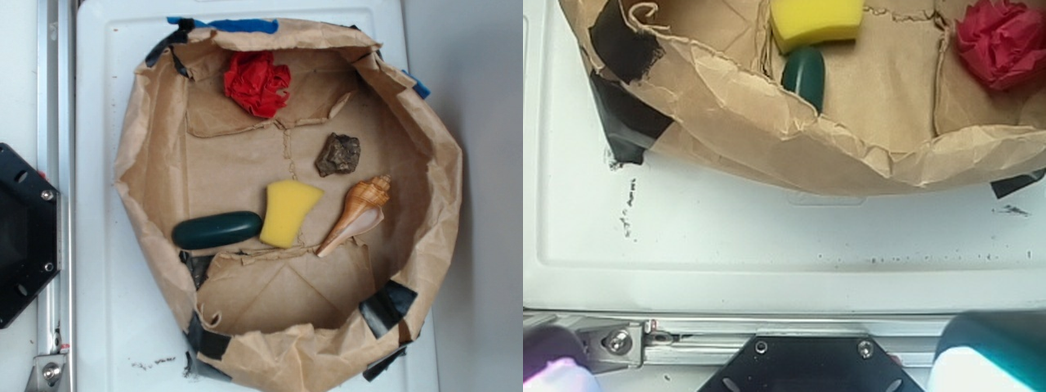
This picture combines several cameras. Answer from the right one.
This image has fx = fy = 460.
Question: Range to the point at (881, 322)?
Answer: 28.0 cm

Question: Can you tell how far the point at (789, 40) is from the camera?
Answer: 26.1 cm

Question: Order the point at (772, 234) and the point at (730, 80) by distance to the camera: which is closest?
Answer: The point at (730, 80)

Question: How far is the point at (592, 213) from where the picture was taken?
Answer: 27.7 cm

